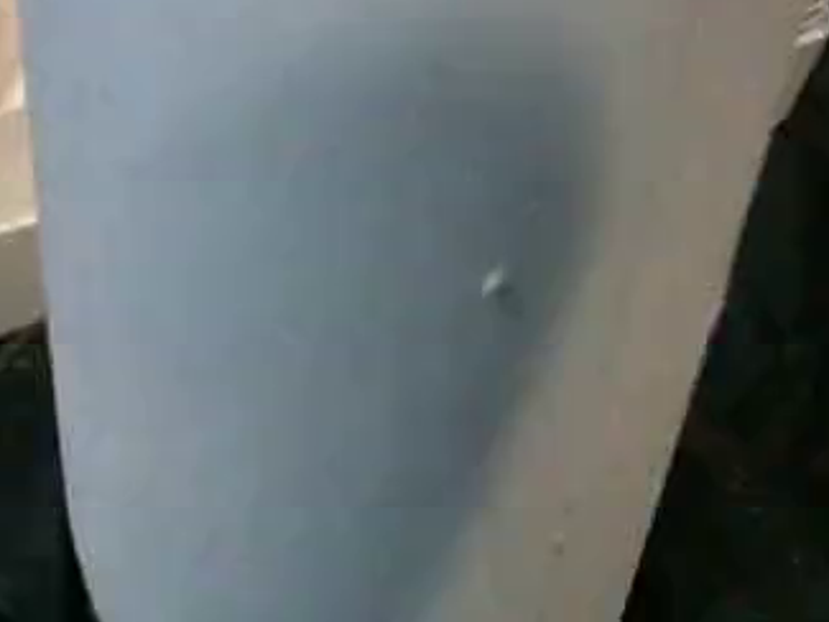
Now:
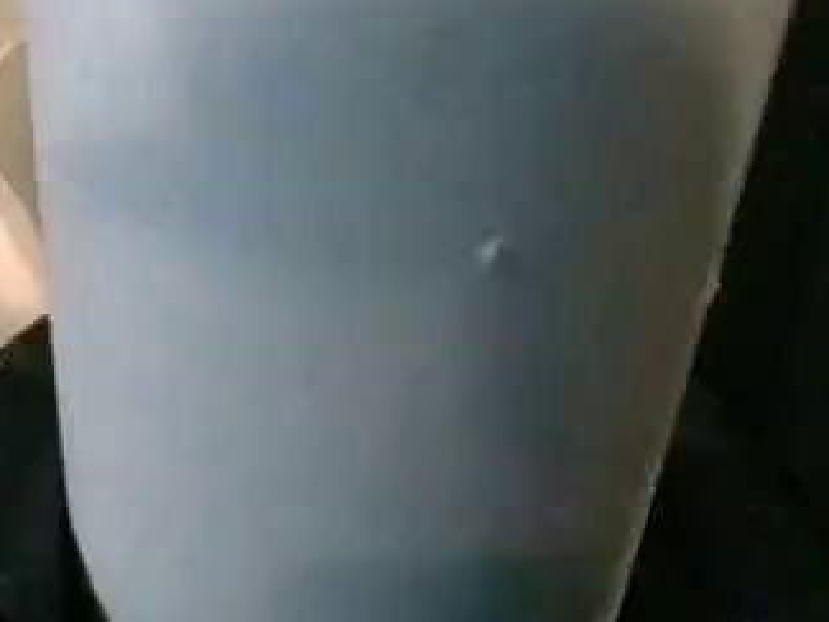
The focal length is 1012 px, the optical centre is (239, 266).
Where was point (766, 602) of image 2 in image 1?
on the gripper
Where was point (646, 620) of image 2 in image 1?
on the gripper
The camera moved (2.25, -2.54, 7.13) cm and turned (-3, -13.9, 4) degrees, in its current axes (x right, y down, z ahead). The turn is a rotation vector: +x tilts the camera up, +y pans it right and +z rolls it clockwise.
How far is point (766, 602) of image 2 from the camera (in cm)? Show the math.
Same point in image 1: it moves with the camera, so can't triangulate
Depth by eye ≈ 6.2 cm
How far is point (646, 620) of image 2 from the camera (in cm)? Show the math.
Same point in image 1: it moves with the camera, so can't triangulate
Depth by eye ≈ 6.7 cm
